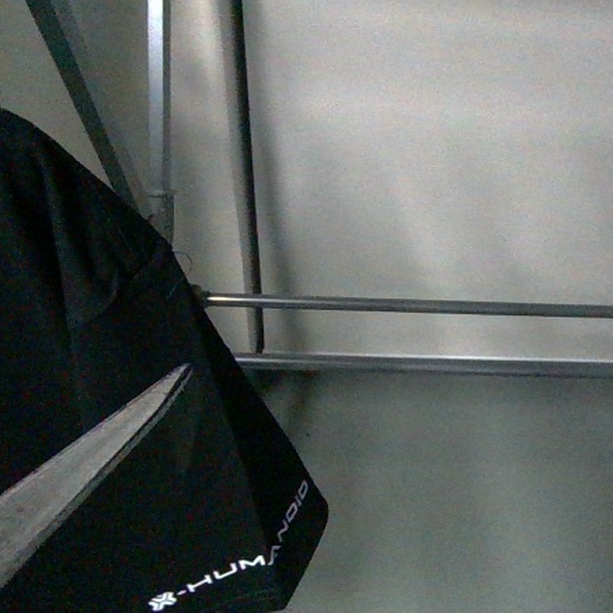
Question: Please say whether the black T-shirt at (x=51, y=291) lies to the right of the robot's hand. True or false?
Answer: False.

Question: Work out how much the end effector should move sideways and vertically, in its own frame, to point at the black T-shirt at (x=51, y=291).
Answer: 0.171 metres to the left and 0.076 metres down.

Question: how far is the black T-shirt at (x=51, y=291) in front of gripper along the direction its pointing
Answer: About 0.162 metres.

